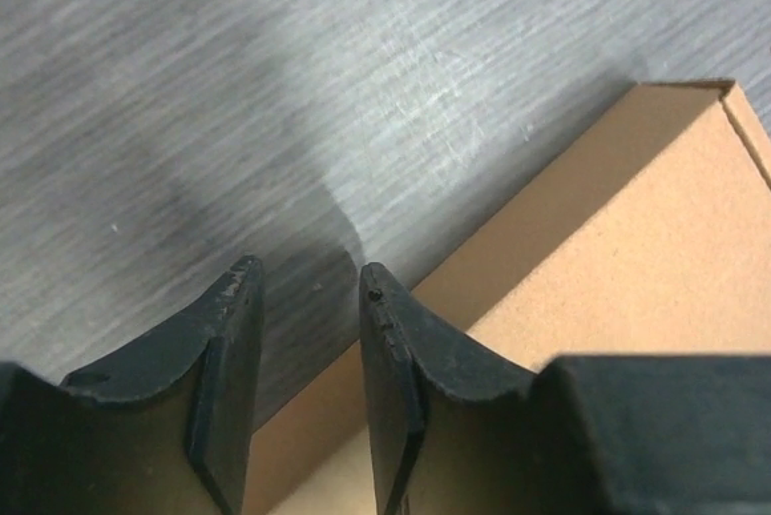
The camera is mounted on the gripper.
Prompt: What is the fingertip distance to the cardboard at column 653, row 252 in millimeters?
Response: ~84 mm

